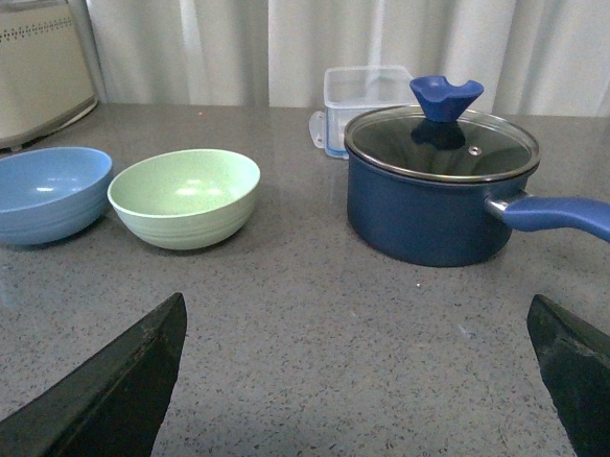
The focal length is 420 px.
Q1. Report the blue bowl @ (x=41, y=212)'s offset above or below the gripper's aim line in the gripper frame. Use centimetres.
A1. Down: 10.4 cm

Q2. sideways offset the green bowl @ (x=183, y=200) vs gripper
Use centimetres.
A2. Left: 14.6 cm

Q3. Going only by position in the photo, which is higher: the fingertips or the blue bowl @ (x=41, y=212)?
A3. The blue bowl @ (x=41, y=212)

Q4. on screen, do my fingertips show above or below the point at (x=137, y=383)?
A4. Above

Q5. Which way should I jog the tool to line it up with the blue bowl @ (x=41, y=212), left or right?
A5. Left

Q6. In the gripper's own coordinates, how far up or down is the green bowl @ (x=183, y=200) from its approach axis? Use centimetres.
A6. Down: 13.8 cm

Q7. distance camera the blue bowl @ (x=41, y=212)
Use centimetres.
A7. ~34.6 cm

